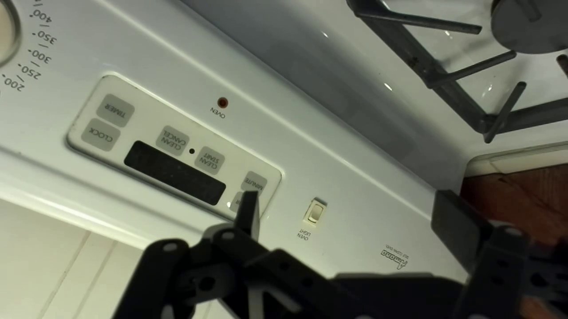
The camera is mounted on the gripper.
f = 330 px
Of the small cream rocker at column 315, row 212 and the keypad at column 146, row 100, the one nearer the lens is the keypad.
